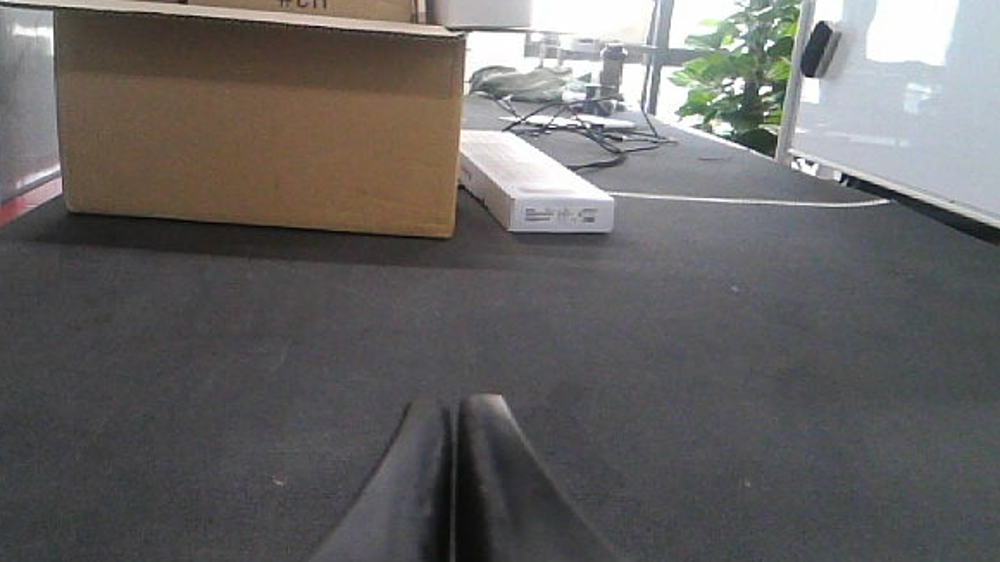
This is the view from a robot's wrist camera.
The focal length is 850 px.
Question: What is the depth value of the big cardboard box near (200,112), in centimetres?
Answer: About 94.4 cm.

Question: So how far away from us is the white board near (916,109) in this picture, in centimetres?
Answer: About 142.3 cm.

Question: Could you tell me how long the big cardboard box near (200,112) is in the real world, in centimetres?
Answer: About 44.0 cm.

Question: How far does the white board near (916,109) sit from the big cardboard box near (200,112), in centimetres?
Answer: About 115.6 cm.

